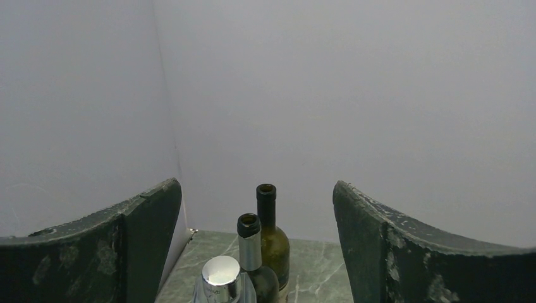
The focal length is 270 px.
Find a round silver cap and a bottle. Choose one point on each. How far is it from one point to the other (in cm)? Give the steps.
Round silver cap: pixel (220, 273), depth ~ 23.2 cm
Bottle: pixel (263, 277), depth ~ 35.7 cm
Difference across the image ~ 7.0 cm
Depth difference = 35.7 - 23.2 = 12.5 cm
Straight-line distance = sqrt(difference across the image**2 + depth difference**2) = sqrt(7.0**2 + 12.5**2) = 14.3 cm
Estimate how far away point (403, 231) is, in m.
0.079
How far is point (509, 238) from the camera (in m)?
0.635
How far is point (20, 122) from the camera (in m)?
0.302
